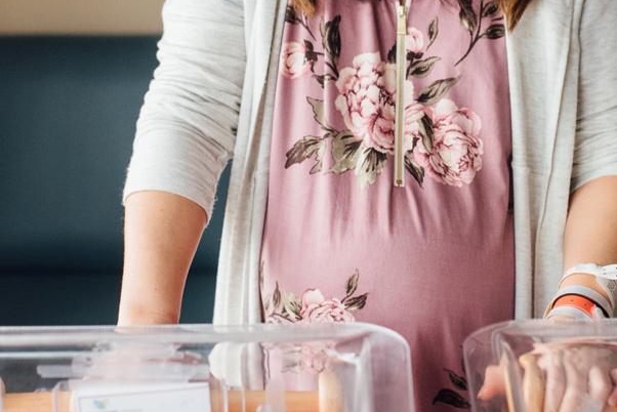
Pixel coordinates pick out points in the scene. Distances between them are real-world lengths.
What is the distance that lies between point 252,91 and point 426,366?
1.19 feet

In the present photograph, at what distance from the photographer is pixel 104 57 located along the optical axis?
9.28 ft

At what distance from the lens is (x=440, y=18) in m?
1.32

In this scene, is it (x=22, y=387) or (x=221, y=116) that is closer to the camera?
(x=22, y=387)

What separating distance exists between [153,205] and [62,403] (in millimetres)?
340

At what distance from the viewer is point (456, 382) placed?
1.33 meters

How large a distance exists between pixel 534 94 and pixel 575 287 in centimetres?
25

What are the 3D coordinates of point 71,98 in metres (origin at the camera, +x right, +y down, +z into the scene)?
(-0.55, -0.25, 2.81)

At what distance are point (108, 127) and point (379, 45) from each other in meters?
1.55

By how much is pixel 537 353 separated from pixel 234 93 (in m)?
0.56

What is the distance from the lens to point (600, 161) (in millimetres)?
1340

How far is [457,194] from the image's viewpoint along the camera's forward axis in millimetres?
1329

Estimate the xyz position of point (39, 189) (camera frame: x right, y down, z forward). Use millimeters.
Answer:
(-625, -40, 2811)

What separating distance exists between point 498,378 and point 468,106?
1.62 ft

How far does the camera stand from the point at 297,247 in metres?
1.35

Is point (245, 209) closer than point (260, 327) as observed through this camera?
No

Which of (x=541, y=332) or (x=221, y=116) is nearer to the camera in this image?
(x=541, y=332)

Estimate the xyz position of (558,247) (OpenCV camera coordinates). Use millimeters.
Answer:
(283, 47, 1338)

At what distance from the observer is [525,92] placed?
131 centimetres

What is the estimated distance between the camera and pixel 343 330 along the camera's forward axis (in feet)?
3.13

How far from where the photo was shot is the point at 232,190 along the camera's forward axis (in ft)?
4.44
